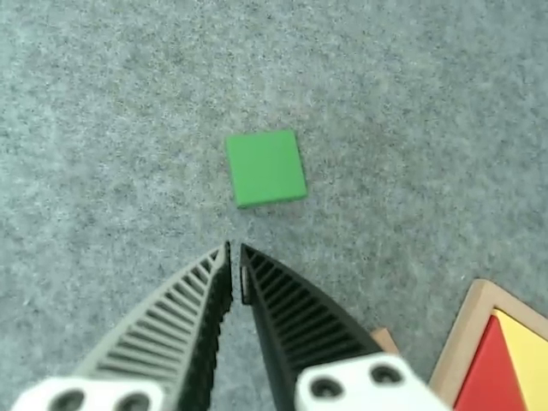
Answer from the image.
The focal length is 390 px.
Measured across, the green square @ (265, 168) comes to 3.3cm.
